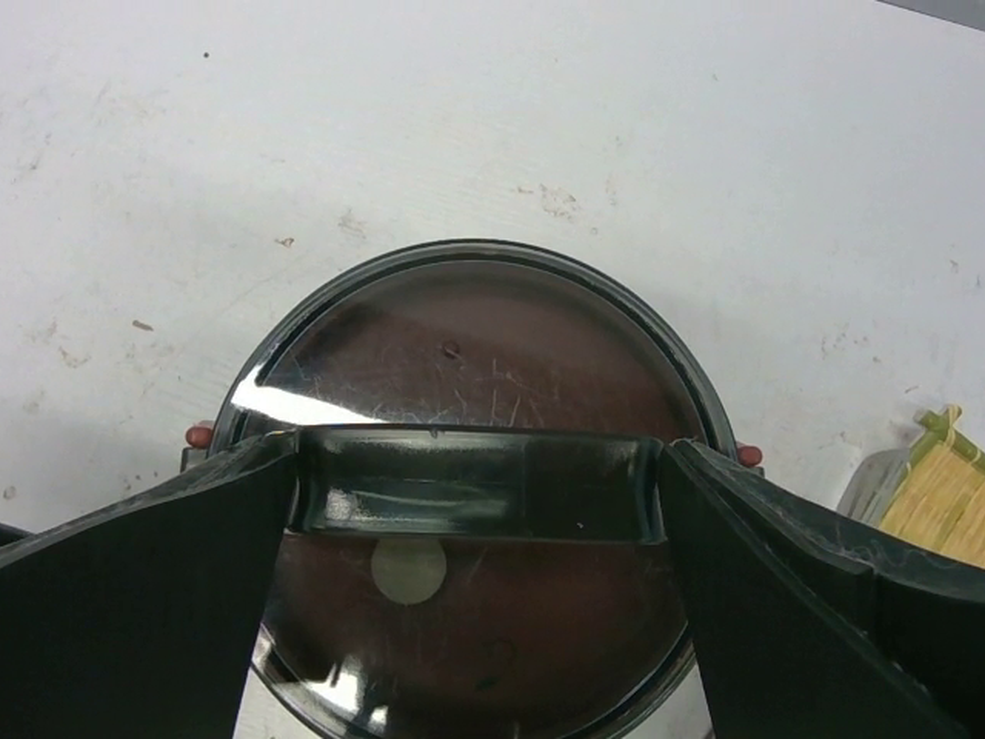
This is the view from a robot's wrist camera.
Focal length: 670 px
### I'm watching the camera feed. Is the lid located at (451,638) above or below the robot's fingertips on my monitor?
below

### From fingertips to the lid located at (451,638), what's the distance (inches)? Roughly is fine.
2

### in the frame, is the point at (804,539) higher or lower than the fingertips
lower

